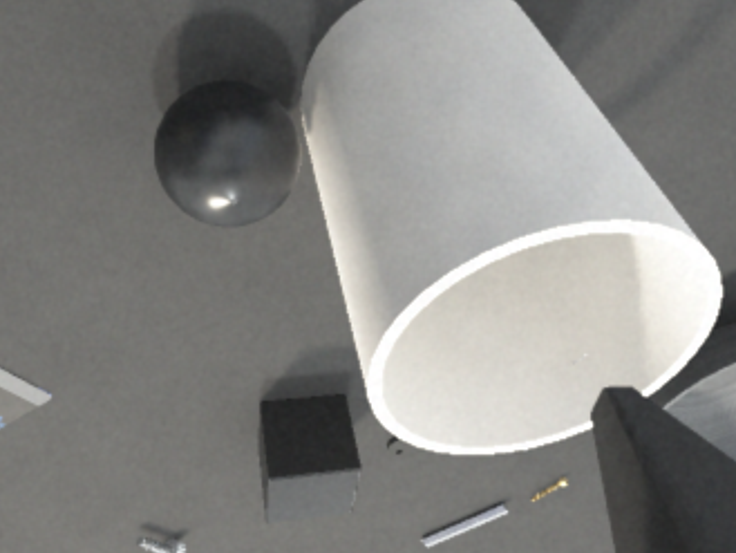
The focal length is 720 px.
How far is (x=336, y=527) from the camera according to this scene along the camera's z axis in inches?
18.51

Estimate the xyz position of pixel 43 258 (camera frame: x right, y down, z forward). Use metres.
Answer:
(-0.120, -0.007, 0.263)

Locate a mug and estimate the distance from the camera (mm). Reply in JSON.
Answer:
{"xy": [470, 184], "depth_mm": 152}

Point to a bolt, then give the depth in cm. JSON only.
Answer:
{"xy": [168, 549], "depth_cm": 42.9}

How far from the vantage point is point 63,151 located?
233 mm

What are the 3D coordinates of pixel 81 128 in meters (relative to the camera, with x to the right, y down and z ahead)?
(-0.092, -0.047, 0.228)

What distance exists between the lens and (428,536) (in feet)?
1.65

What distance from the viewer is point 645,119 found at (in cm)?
27.4

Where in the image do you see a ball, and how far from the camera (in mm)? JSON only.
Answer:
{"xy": [227, 153], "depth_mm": 198}

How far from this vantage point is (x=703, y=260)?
0.511ft

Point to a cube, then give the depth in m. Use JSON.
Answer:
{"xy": [307, 457], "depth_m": 0.335}

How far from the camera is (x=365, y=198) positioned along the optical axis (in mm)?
173

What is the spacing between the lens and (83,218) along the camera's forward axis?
0.25 meters

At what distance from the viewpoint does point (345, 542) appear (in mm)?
490
